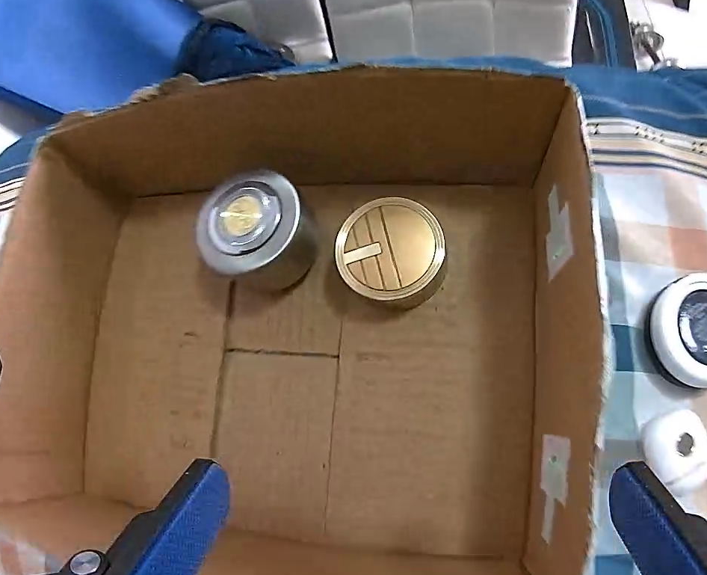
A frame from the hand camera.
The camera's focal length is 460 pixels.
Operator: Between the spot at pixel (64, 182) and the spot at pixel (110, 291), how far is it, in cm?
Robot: 9.4 cm
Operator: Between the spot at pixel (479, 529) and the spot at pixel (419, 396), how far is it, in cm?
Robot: 8.7 cm
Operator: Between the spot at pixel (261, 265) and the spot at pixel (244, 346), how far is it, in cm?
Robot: 6.5 cm
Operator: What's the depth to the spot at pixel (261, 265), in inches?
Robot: 10.2 in
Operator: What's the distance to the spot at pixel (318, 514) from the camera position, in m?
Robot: 0.256 m
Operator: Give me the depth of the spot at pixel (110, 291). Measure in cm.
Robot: 33.3 cm
